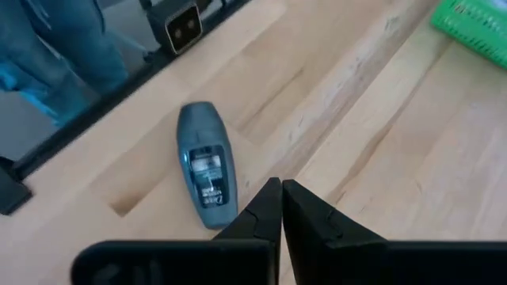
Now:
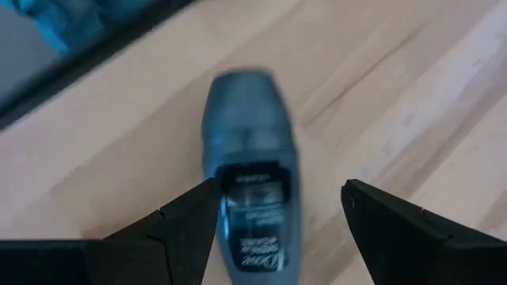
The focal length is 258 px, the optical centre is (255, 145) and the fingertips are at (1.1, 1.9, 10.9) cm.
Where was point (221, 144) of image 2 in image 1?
[186, 140]
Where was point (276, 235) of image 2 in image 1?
[220, 185]
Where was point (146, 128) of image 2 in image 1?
[143, 141]
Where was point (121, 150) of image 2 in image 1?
[130, 155]
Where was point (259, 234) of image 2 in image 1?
[211, 185]
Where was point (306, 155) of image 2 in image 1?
[241, 147]
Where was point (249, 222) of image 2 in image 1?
[205, 179]
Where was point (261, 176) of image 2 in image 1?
[208, 153]
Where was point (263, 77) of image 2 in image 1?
[207, 105]
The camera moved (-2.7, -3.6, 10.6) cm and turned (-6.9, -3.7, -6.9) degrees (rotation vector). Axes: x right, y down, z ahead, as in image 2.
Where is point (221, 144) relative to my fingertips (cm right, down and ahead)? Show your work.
Match in image 1: (186, 140)
Lens distortion: small
Corrected for the turn = (186, 140) rotated by (6.9, 3.7, 6.9) degrees = (206, 102)
Disparity in y = 102 - 144 = -42 px
Pixels from centre = 102 - 145 = -43 px
Depth = (focal length * move down - pixels from centre * move ahead) / disparity = (258 * (-3.6) - (-43) * 10.6) / (-42) = (-928.8 - (-455.8)) / (-42) = -473 / (-42) = 11.3 cm
Right of the camera = (x - centre x) * depth / focal length = (221 - 255) * 11.3 / 258 = -1.5 cm
Down from the camera = (y - centre y) * depth / focal length = (144 - 145) * 11.3 / 258 = 0.0 cm
Offset = (right, down, depth) - fingertips = (-1.5, 0.0, 11.3) - (1.1, 1.9, 10.9) = (-2.6, -1.9, 0.4) cm
Between the fingers? maybe
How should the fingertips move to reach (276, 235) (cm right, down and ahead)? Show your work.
Match in image 1: (220, 185)
Lens distortion: small
Corrected for the turn = (220, 185) rotated by (6.9, 3.7, 6.9) degrees = (234, 150)
Disparity in y = 150 - 235 = -85 px
Pixels from centre = 150 - 145 = 5 px
Depth = (focal length * move down - pixels from centre * move ahead) / disparity = (258 * (-3.6) - 5 * 10.6) / (-85) = (-928.8 - 53) / (-85) = -981.8 / (-85) = 11.6 cm
Right of the camera = (x - centre x) * depth / focal length = (276 - 255) * 11.6 / 258 = 0.9 cm
Down from the camera = (y - centre y) * depth / focal length = (235 - 145) * 11.6 / 258 = 4.0 cm
Offset = (right, down, depth) - fingertips = (0.9, 4.0, 11.6) - (1.1, 1.9, 10.9) = (-0.2, 2.1, 0.7) cm
Between the fingers? no
